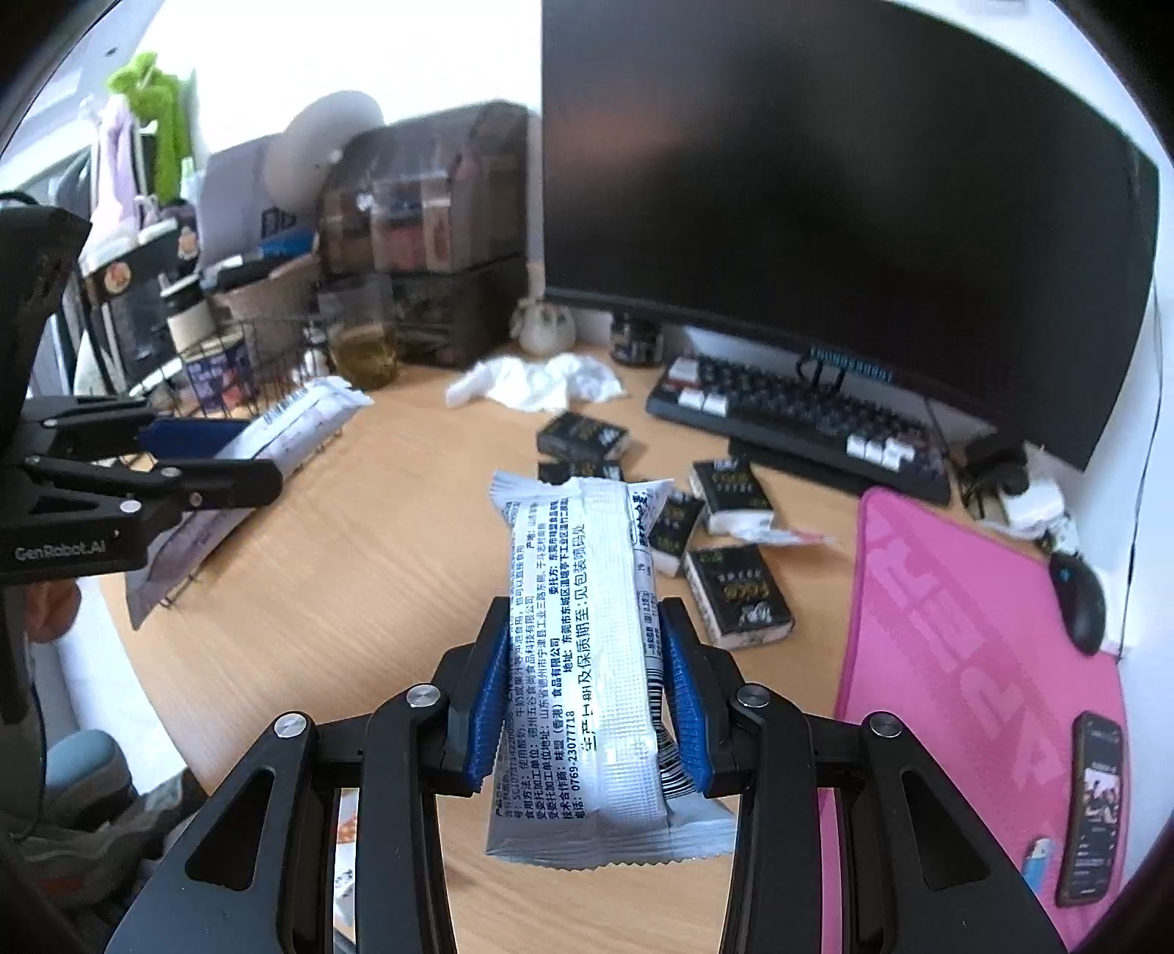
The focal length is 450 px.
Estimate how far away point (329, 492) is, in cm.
32.8
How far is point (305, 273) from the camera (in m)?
0.46
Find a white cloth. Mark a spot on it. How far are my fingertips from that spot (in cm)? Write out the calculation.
Where the fingertips would meet: at (589, 617), depth ≈ 12.9 cm
White cloth: at (544, 385), depth ≈ 42.2 cm
Ahead = object depth - fingertip depth = 42.2 - 12.9 = 29.3 cm
Right of the fingertips ≈ -4.1 cm
Down from the fingertips ≈ -13.8 cm
Distance = sqrt(ahead^2 + right^2 + down^2) = sqrt(29.3^2 + (-4.1)^2 + (-13.8)^2) = 32.6 cm
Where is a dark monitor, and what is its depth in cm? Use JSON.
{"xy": [858, 183], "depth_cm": 21.4}
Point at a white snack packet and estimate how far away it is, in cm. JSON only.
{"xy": [593, 787], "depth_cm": 8.0}
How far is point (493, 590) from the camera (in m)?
0.26
